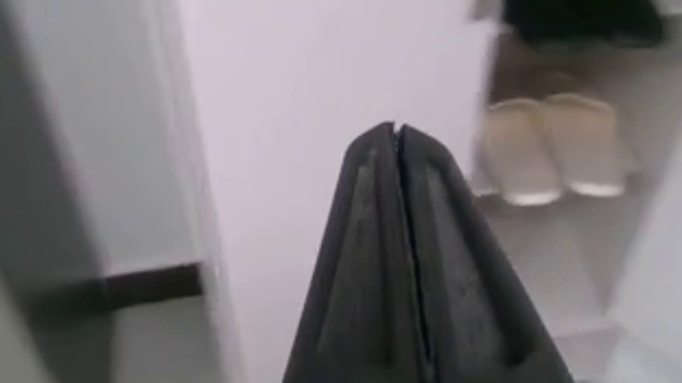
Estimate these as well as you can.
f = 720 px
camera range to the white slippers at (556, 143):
76 cm
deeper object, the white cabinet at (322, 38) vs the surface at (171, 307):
the surface at (171, 307)
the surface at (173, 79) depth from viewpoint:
51 cm
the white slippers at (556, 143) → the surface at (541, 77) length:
12 cm
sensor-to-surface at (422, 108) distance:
57 cm
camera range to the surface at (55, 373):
73 cm
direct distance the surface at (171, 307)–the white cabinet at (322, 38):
62 cm
